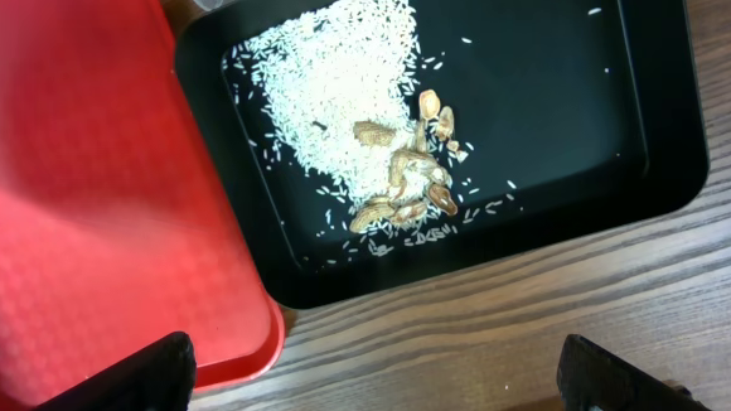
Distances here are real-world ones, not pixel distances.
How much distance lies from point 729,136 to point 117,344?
0.463 metres

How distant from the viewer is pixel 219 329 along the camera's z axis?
31.9 cm

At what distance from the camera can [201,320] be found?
31.9 cm

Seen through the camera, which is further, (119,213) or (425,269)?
(119,213)

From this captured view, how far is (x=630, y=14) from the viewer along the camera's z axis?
0.751 feet

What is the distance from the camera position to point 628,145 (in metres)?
0.253

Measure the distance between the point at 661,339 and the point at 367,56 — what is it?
283 mm

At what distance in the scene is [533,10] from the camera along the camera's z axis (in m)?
0.240

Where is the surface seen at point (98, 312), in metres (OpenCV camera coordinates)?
(-0.212, 0.085, 0.329)

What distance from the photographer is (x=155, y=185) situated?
11.67 inches

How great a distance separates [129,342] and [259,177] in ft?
0.595

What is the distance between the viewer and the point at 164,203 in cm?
29.9

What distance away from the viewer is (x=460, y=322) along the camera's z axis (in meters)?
0.298

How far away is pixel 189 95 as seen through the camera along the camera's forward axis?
242 mm

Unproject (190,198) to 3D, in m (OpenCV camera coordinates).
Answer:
(-0.125, -0.005, 0.296)

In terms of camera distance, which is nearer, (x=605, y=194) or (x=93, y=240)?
(x=605, y=194)

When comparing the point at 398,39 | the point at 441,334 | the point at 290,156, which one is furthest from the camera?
the point at 441,334

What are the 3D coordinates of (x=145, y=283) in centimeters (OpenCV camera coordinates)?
(-16.9, 5.9, 31.7)

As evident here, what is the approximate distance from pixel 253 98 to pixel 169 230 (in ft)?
0.385

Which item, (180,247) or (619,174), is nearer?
(619,174)

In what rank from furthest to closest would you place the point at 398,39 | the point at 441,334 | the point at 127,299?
the point at 127,299 → the point at 441,334 → the point at 398,39

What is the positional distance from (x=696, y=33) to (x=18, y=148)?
18.05 inches

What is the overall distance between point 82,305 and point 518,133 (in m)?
0.354
